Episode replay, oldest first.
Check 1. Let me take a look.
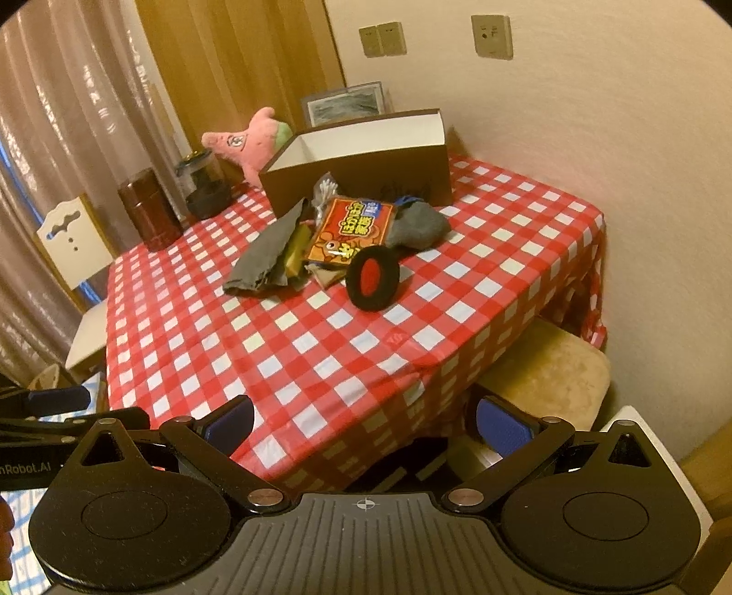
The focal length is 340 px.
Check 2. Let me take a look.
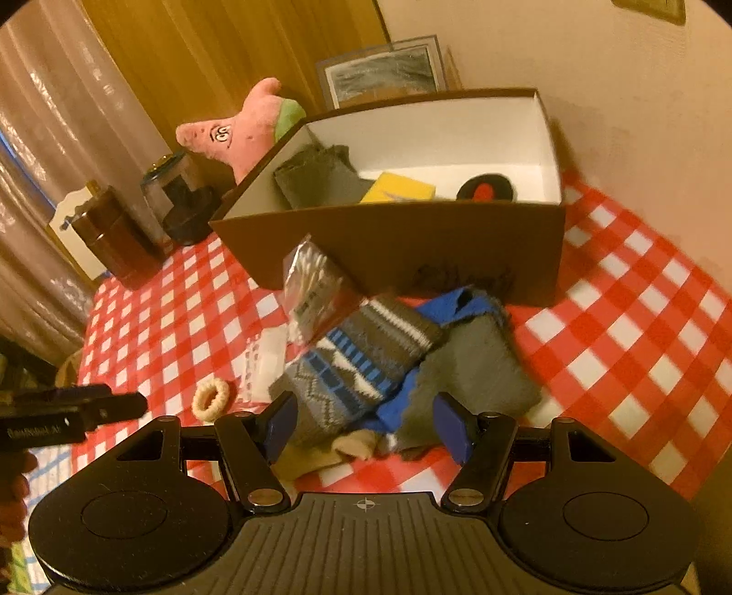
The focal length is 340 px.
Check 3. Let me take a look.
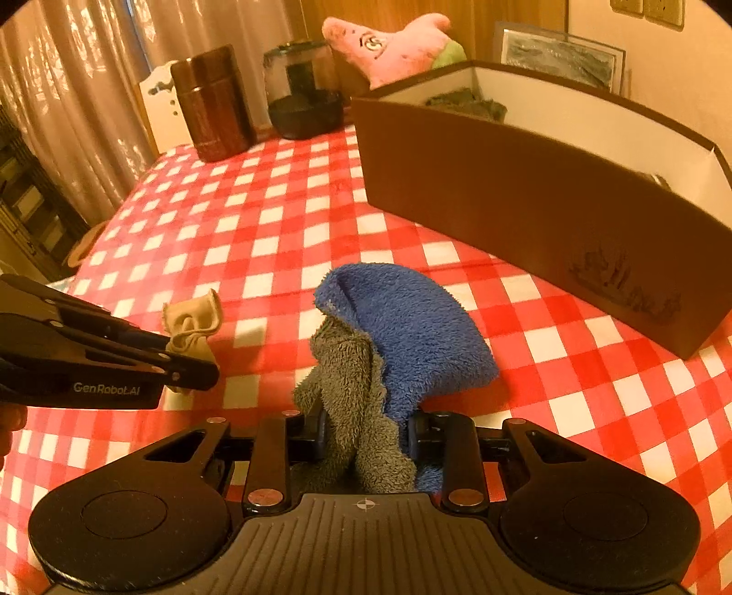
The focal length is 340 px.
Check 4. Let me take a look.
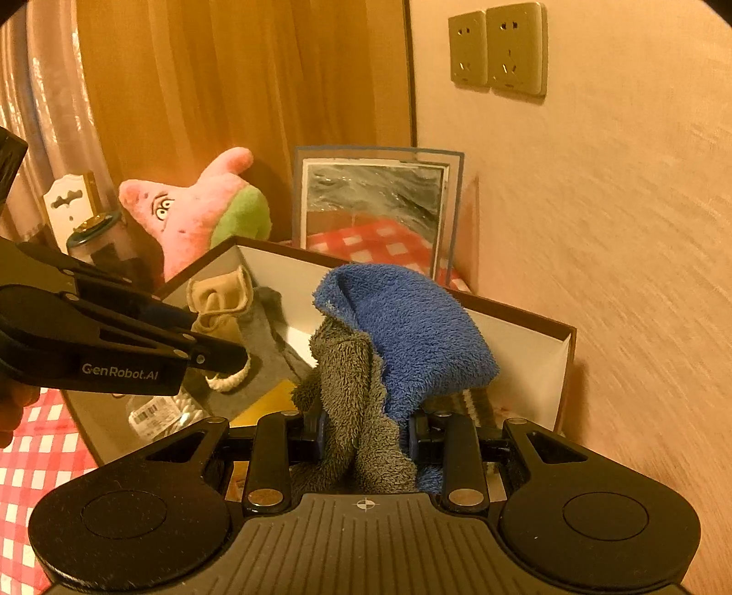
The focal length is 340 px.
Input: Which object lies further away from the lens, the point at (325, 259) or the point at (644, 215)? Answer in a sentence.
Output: Of the pair the point at (325, 259) and the point at (644, 215), the one farther out is the point at (325, 259).
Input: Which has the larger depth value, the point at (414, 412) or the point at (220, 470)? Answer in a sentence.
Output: Seen from the camera, of the point at (414, 412) and the point at (220, 470) the further one is the point at (414, 412).
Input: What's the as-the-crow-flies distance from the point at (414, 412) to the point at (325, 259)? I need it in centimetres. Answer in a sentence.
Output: distance from the point at (414, 412) to the point at (325, 259) is roughly 21 centimetres
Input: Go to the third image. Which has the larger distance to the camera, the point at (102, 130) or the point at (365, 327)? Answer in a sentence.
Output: Out of the point at (102, 130) and the point at (365, 327), the one further from the camera is the point at (102, 130).
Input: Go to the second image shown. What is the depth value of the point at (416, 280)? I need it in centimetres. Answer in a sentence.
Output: The estimated depth of the point at (416, 280) from the camera is 31 centimetres.
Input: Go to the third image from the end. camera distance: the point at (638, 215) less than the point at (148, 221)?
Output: Yes.
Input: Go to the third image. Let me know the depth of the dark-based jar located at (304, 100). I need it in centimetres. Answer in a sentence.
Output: In camera coordinates, the dark-based jar located at (304, 100) has a depth of 44 centimetres.
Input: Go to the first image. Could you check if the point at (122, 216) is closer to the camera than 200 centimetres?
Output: Yes.
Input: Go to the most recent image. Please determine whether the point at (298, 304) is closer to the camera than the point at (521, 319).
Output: No.
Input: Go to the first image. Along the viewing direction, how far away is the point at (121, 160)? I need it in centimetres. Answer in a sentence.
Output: The point at (121, 160) is at a depth of 119 centimetres.
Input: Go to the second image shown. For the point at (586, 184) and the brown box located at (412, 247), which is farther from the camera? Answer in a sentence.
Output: Of the point at (586, 184) and the brown box located at (412, 247), the one with the larger depth is the point at (586, 184).
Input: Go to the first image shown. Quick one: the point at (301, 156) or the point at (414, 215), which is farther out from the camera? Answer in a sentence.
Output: Depth comparison of the point at (414, 215) and the point at (301, 156): the farther is the point at (301, 156).
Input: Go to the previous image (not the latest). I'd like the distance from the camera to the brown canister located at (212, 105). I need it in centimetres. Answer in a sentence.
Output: From where the picture was taken, the brown canister located at (212, 105) is about 42 centimetres away.
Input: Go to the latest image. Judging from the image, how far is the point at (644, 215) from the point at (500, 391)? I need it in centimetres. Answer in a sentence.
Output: The point at (644, 215) and the point at (500, 391) are 18 centimetres apart.
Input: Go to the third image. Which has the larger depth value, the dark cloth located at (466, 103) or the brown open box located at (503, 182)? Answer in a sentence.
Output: Of the dark cloth located at (466, 103) and the brown open box located at (503, 182), the one with the larger depth is the dark cloth.
